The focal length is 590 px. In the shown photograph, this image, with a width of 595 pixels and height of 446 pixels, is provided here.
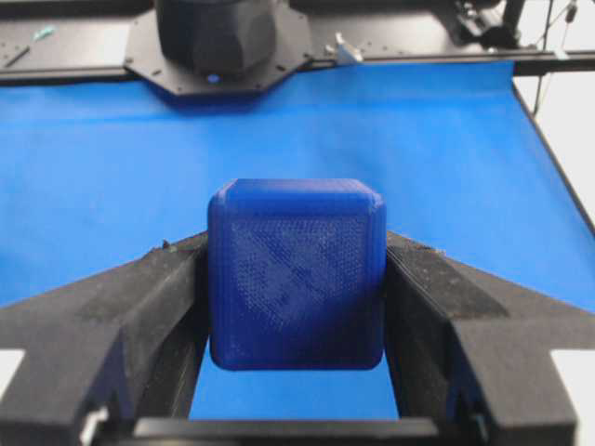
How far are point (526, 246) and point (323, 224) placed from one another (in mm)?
407

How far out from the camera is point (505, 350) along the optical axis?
0.289 ft

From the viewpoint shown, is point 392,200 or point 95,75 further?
point 95,75

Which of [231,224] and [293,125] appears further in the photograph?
[293,125]

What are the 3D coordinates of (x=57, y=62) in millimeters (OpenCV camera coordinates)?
(-256, -174, 657)

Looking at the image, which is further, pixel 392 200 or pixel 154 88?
pixel 154 88

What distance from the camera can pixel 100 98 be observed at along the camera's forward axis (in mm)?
601

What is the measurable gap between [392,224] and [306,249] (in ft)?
1.26

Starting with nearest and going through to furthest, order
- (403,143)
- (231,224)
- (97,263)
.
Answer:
1. (231,224)
2. (97,263)
3. (403,143)

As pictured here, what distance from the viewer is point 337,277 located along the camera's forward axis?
5.11 inches

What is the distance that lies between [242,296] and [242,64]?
1.653ft

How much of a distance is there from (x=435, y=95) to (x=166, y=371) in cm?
54.9

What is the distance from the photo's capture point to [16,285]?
455mm

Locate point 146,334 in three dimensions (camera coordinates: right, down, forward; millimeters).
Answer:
(-24, 20, 101)

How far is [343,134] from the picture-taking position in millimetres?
579

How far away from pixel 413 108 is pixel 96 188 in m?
0.32

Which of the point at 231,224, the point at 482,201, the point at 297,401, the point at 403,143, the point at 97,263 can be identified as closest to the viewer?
the point at 231,224

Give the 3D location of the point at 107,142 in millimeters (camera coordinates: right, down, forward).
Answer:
(-172, -73, 564)

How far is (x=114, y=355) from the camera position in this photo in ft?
0.29

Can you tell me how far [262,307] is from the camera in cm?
13.1

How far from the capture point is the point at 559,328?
0.09 meters

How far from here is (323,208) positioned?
0.421 ft

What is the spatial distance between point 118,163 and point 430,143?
0.30 metres
